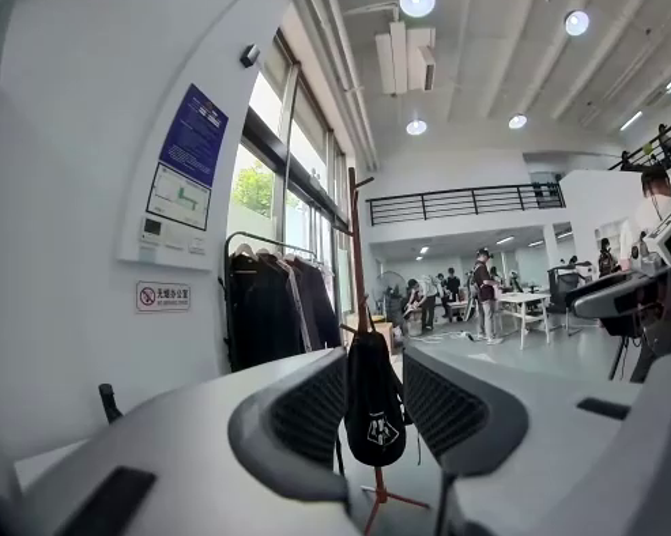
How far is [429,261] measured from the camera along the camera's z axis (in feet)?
17.96

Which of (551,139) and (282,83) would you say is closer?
(282,83)

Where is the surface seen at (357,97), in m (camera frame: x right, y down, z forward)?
(0.295, -3.213, 3.131)

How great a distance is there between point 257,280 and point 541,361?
3.04 metres

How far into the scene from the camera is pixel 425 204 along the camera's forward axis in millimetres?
4945

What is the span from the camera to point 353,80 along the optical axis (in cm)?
273.2

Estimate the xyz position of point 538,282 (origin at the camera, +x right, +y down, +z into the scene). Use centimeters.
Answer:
(559.2, 53.0, 408.9)

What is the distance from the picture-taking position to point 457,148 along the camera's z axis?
4.58 metres

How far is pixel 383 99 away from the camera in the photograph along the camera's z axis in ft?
12.51

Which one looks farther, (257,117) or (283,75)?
(283,75)

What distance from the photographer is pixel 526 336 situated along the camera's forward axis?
8.075 feet

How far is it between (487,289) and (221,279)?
3.40 metres

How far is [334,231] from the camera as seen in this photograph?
11.800 ft

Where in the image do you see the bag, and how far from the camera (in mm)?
(374, 416), 585 mm

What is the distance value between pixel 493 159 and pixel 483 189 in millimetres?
1042

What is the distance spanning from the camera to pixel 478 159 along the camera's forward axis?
441.0cm

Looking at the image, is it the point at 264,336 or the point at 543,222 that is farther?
the point at 543,222

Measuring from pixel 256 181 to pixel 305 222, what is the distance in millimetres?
994
